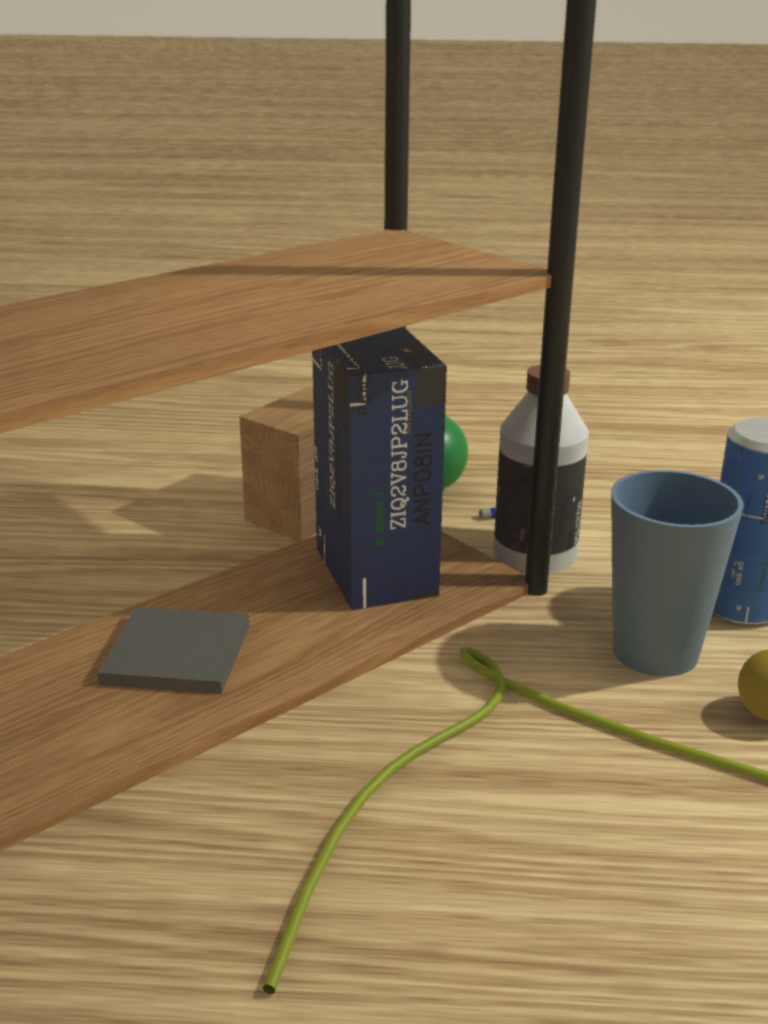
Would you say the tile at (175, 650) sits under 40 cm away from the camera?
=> no
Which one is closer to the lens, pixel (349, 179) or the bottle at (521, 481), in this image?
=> bottle at (521, 481)
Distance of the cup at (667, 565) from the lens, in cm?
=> 68.1
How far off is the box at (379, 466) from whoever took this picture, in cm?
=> 73.6
